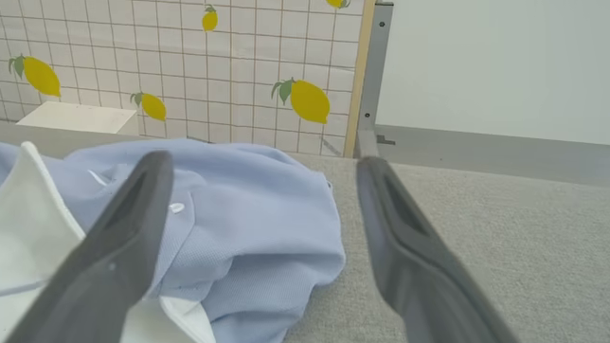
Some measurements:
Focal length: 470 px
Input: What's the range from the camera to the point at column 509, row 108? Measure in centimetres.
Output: 114.5
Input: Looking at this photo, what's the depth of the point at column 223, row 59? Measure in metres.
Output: 0.919
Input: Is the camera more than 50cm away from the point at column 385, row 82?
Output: Yes.
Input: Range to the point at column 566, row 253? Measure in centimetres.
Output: 37.0
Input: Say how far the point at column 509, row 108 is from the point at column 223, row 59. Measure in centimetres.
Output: 68.3
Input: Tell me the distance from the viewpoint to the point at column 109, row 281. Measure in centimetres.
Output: 7.9
